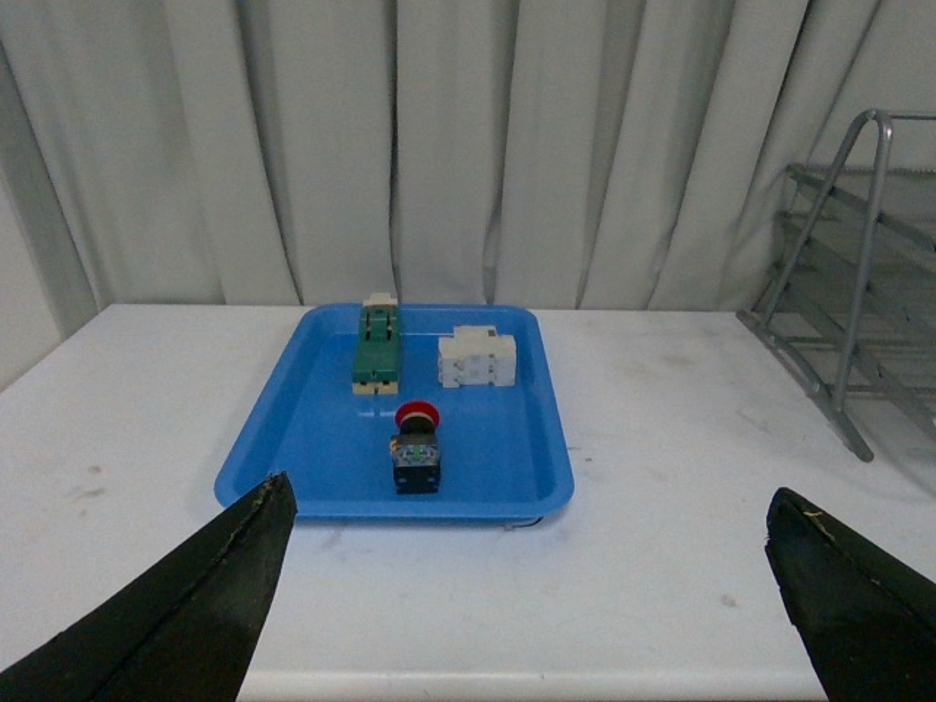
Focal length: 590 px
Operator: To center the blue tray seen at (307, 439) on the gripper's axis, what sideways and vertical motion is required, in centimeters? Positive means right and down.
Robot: -15.0, 25.2
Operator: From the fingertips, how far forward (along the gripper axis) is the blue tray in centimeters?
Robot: 33.7
